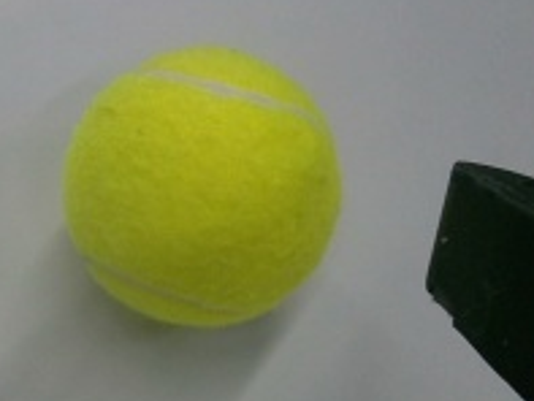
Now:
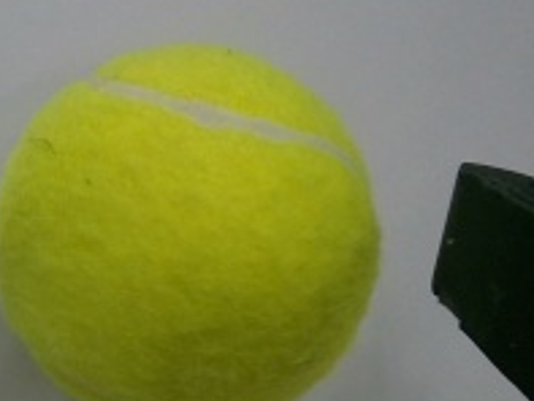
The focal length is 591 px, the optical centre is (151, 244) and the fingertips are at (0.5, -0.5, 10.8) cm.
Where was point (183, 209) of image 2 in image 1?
[203, 146]
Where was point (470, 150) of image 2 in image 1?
[435, 143]
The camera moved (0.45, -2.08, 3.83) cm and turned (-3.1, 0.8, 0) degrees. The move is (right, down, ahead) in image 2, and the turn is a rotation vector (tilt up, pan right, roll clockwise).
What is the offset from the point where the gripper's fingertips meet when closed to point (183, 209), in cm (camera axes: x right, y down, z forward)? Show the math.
Same point in image 1: (203, 146)
Lens distortion: small
With the camera's turn undone = (203, 146) rotated by (3.1, -0.8, 0) degrees = (195, 113)
Parallax in y = 113 - 209 = -96 px
Pixels from centre = 113 - 244 = -131 px
Depth = (focal length · move down - pixels from centre · move ahead) / parallax = (591 · (-2.08) - (-131) · 3.83) / (-96) = (-1229.28 - (-501.73)) / (-96) = -727.55 / (-96) = 7.6 cm
Right of the camera = (x - centre x) · depth / focal length = (183 - 151) · 7.6 / 591 = 0.4 cm
Down from the camera = (y - centre y) · depth / focal length = (209 - 244) · 7.6 / 591 = -0.5 cm
Offset = (right, down, depth) - fingertips = (0.4, -0.5, 7.6) - (0.5, -0.5, 10.8) = (-0.1, 0.0, -3.2) cm
Is that point where the fingertips would close? maybe
